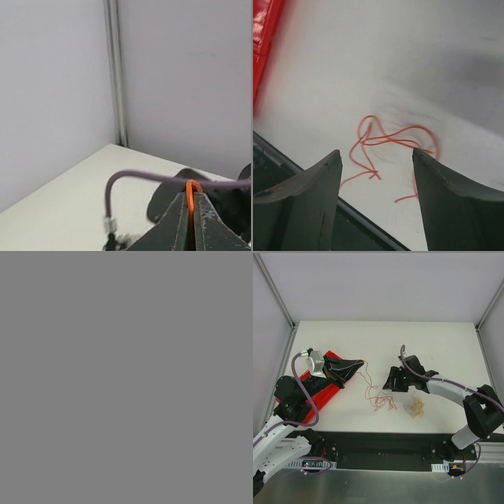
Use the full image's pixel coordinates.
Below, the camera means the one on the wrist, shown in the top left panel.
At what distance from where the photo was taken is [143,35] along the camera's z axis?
96.2cm

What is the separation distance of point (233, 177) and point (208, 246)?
2.972 ft

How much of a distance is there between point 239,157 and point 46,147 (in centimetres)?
47.3

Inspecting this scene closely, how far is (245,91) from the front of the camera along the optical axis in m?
0.838

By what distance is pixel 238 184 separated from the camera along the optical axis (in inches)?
14.36

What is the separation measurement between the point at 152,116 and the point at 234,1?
389 millimetres

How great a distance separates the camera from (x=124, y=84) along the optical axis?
41.83 inches

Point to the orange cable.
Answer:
(191, 201)

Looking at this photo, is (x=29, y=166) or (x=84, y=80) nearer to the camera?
(x=29, y=166)

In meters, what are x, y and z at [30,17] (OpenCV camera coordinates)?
(-0.186, -0.215, 0.806)

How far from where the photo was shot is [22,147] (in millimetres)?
856

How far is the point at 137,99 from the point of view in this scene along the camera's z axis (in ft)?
3.463

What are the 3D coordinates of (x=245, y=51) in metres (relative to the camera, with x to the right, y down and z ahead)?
(0.267, -0.166, 0.808)

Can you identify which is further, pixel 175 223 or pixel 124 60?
pixel 124 60

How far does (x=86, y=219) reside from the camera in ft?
2.615

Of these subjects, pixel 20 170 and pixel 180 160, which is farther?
pixel 180 160

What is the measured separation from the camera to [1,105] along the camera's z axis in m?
0.793

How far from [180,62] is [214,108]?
0.143 meters
